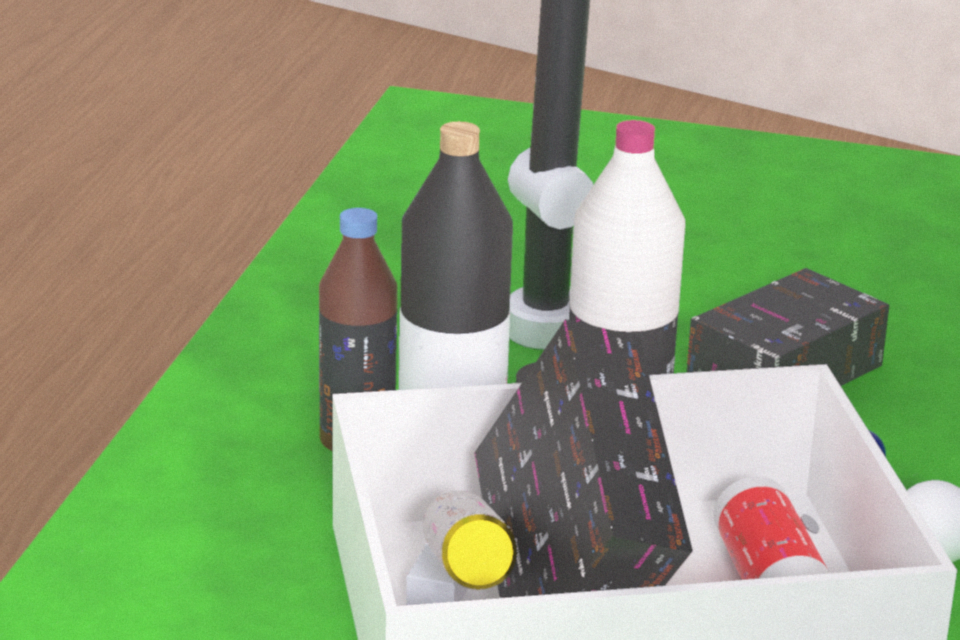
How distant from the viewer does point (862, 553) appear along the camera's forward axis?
1.806 meters

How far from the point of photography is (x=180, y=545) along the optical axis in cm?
184.9

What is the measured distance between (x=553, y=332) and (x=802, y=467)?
31.2cm

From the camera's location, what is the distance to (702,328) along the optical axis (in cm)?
207.4

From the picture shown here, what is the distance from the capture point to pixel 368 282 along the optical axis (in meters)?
1.912

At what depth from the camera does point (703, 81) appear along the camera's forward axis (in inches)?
183.76

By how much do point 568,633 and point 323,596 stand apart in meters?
0.264

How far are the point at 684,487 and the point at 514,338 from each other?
0.996ft

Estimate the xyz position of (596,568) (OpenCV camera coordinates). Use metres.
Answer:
(0.080, 0.170, 1.603)

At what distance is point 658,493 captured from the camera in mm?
1630

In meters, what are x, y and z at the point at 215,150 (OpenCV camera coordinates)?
(-0.491, -0.315, 4.361)

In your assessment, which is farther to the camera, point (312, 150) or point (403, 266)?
point (312, 150)

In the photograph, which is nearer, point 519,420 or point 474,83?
point 519,420

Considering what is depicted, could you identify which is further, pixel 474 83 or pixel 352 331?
pixel 474 83

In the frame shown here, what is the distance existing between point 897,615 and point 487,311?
411 mm

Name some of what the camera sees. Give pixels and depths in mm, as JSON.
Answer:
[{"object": "box", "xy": [585, 471], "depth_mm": 1636}, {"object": "can", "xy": [470, 540], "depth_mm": 1619}]

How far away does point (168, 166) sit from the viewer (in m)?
4.291

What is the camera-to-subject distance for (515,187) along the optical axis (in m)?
2.117
